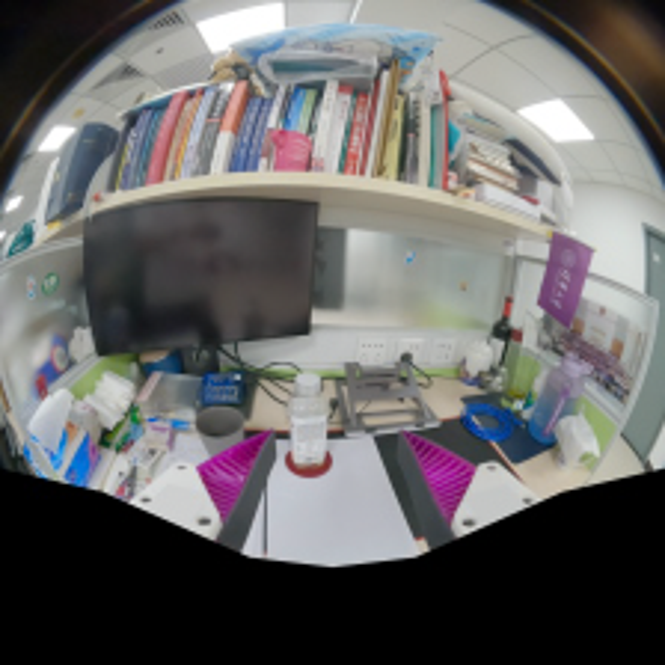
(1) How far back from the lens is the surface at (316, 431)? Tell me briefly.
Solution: From where the picture was taken, the surface at (316, 431) is about 0.382 metres away.
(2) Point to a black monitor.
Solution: (200, 277)
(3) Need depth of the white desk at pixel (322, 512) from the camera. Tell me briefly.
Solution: The camera sees the white desk at pixel (322, 512) at a depth of 0.332 metres.
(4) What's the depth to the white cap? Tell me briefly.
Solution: Seen from the camera, the white cap lies at a depth of 0.386 metres.
